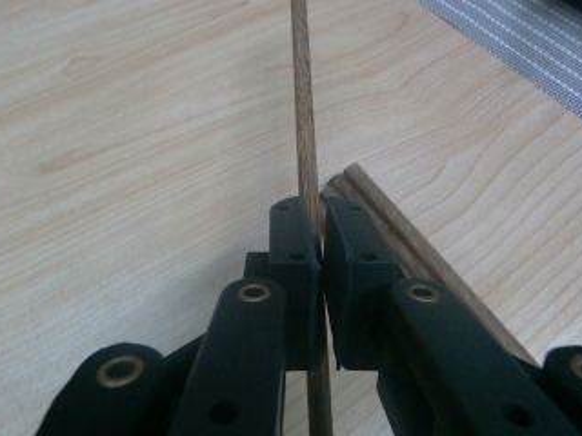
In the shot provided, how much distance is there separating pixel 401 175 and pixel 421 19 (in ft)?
0.386

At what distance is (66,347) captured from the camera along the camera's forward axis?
130 millimetres

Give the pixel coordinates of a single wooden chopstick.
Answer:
(304, 117)

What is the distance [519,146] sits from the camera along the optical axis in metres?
0.187

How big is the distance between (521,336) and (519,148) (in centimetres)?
9.1

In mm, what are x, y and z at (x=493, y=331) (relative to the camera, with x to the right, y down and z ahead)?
(69, 39, 136)

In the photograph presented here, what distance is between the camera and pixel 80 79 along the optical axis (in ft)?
0.639

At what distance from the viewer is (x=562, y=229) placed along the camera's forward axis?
16.5cm

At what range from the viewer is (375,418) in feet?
0.412

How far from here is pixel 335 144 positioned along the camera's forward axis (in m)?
0.181

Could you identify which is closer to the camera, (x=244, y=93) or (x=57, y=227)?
(x=57, y=227)

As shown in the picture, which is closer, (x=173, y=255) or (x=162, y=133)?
(x=173, y=255)

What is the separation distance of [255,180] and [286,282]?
0.311ft

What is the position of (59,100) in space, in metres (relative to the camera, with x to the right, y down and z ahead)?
(-0.112, -0.057, 0.187)

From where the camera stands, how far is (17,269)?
0.143m

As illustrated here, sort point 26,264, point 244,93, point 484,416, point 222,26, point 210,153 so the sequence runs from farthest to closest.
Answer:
1. point 222,26
2. point 244,93
3. point 210,153
4. point 26,264
5. point 484,416

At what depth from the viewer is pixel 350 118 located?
0.190m

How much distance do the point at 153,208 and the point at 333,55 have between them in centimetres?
12.7
